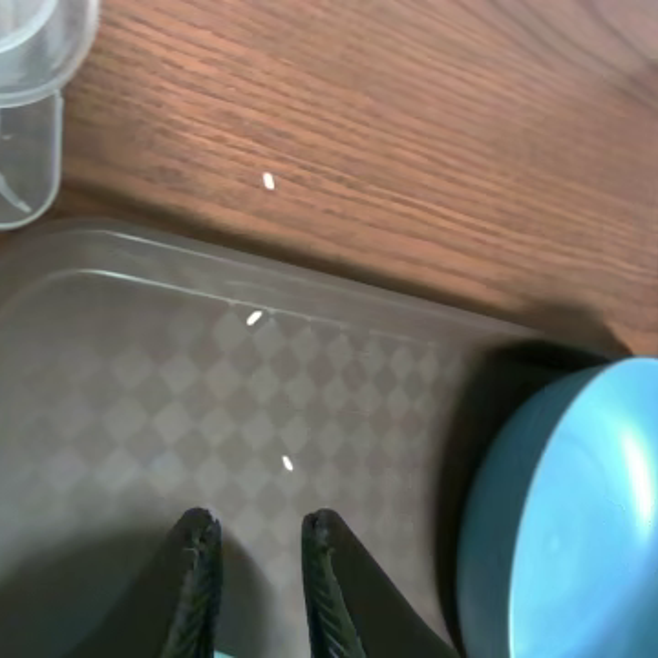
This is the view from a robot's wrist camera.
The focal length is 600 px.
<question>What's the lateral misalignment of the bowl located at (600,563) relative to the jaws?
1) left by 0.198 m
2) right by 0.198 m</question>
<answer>2)</answer>
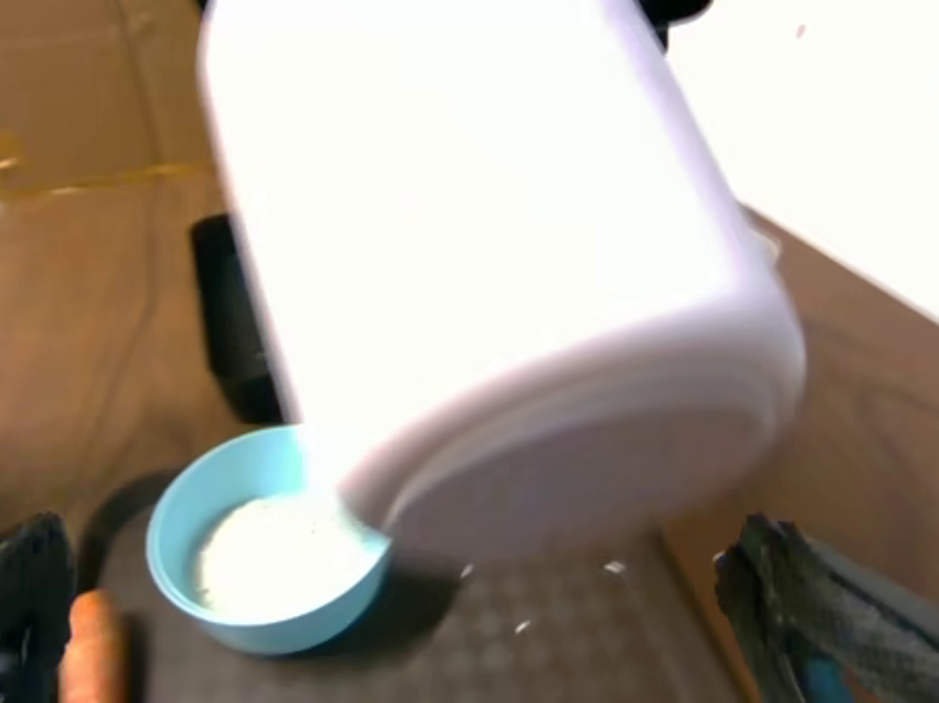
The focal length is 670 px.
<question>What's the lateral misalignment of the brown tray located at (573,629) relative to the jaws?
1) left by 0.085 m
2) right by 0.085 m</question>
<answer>2)</answer>
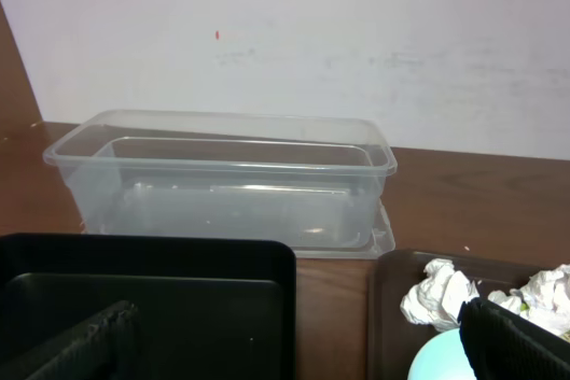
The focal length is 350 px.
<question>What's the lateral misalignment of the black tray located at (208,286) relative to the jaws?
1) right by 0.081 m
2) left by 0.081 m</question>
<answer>2)</answer>
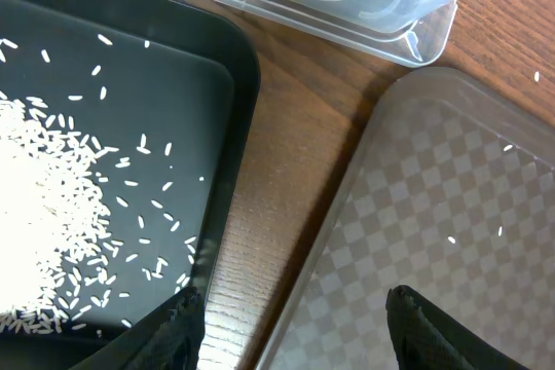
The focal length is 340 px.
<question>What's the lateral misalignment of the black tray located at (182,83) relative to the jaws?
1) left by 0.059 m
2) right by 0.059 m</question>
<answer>1)</answer>
